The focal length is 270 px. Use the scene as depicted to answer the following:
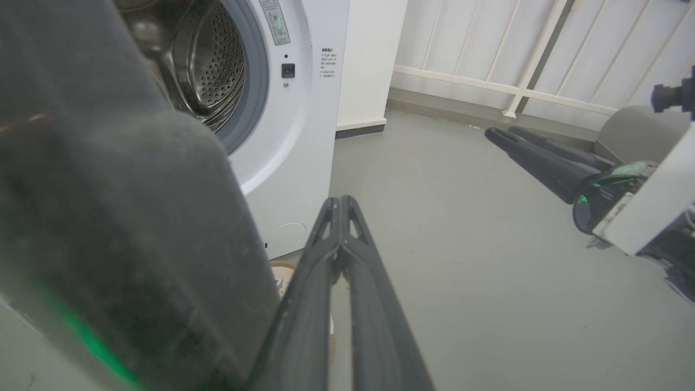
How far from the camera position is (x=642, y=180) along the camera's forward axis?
146mm

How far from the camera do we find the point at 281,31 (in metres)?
0.406

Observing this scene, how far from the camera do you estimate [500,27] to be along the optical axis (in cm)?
142.5

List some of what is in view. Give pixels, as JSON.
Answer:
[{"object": "blurred dark door", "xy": [109, 217]}]

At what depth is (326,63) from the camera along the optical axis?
452mm

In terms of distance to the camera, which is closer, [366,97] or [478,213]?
[478,213]

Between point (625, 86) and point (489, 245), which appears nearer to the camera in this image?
point (489, 245)

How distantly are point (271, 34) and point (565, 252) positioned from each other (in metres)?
1.058

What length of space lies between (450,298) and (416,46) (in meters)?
1.504

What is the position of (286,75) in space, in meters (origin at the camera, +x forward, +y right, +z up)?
(0.449, -0.100, 0.193)

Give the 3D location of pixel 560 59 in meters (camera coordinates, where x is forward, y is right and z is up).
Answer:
(1.416, 1.180, 0.720)

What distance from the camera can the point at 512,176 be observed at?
1205 mm

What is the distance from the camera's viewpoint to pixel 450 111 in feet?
5.462

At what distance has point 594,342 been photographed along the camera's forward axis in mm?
633

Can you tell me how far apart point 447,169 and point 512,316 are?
26.07 inches

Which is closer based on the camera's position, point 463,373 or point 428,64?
point 463,373

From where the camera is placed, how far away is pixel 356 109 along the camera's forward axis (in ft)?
4.210

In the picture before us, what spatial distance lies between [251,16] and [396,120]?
124.6cm
